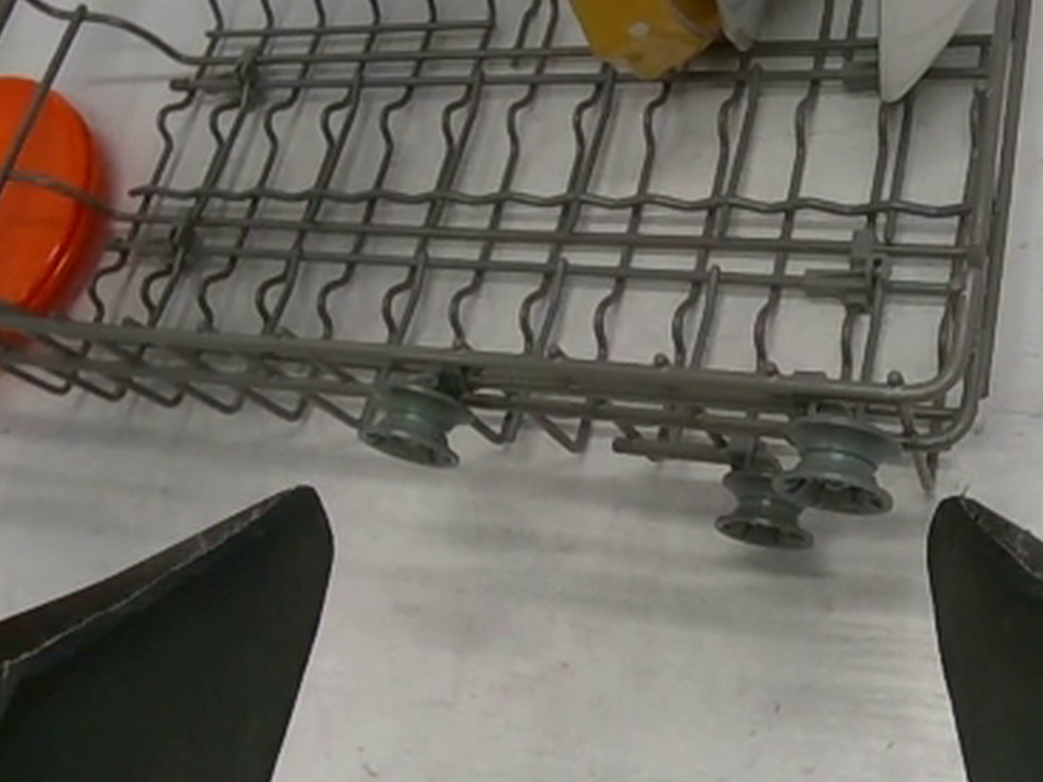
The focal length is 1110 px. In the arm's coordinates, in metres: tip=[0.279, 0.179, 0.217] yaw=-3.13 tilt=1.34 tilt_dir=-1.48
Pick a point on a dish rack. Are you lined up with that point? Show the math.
Dish rack: pixel (398, 216)
Spot straight below the gripper: (868, 740)
Offset right in the image ~ -0.171 m
Offset up in the image ~ 0.206 m
Image right, in the arm's axes = (cos(yaw), sin(yaw)) = (cos(-3.13), sin(-3.13)) = (-1.000, -0.012)
Image up, in the arm's axes = (-sin(yaw), cos(yaw)) = (0.012, -1.000)
Move = offset right * image right + offset up * image up = -0.171 * (-1.000, -0.012) + 0.206 * (0.012, -1.000) = (0.173, -0.204) m
Target = tip + move = (0.279, 0.179) + (0.173, -0.204) = (0.452, -0.025) m
Distance to move = sqrt(0.173**2 + (-0.204)**2) = 0.267 m
Lined up (within 0.02 m)? 0.267 >= 0.02, so no
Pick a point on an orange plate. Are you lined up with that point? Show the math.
Orange plate: pixel (32, 250)
Spot straight below the gripper: (868, 740)
Offset right in the image ~ -0.337 m
Offset up in the image ~ 0.209 m
Image right, in the arm's axes = (cos(yaw), sin(yaw)) = (cos(-3.13), sin(-3.13)) = (-1.000, -0.012)
Image up, in the arm's axes = (-sin(yaw), cos(yaw)) = (0.012, -1.000)
Move = offset right * image right + offset up * image up = -0.337 * (-1.000, -0.012) + 0.209 * (0.012, -1.000) = (0.340, -0.205) m
Target = tip + move = (0.279, 0.179) + (0.340, -0.205) = (0.619, -0.026) m
Distance to move = sqrt(0.340**2 + (-0.205)**2) = 0.397 m
Lined up (within 0.02 m)? 0.397 >= 0.02, so no
